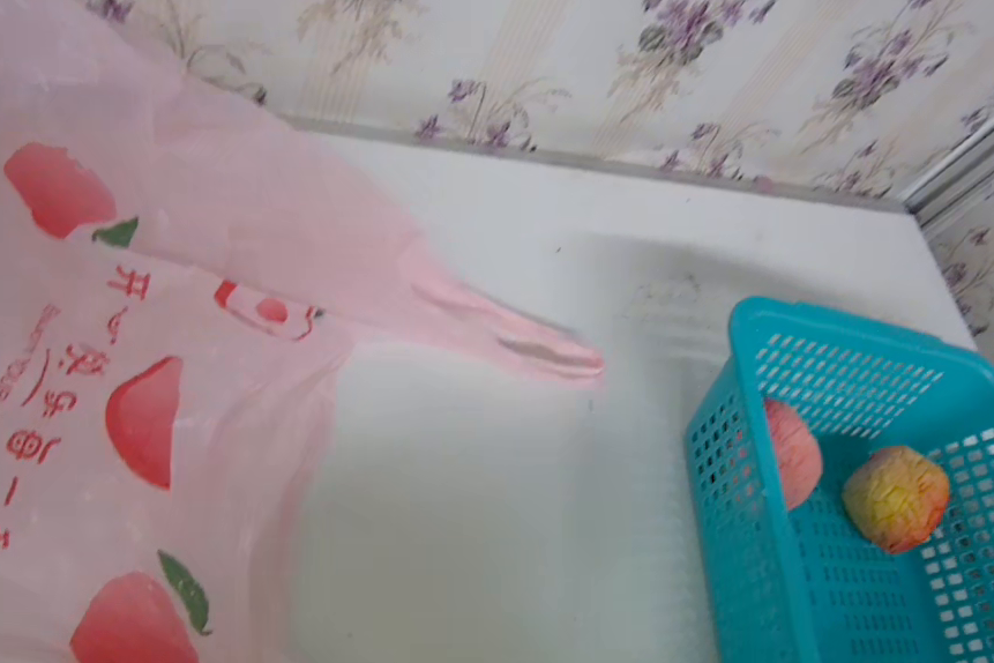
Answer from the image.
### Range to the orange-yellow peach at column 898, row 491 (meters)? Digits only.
0.539

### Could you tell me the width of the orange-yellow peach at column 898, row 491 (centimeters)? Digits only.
6.7

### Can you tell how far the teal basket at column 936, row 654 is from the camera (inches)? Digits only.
21.8

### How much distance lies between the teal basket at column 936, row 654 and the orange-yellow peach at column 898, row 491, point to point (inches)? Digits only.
4.6

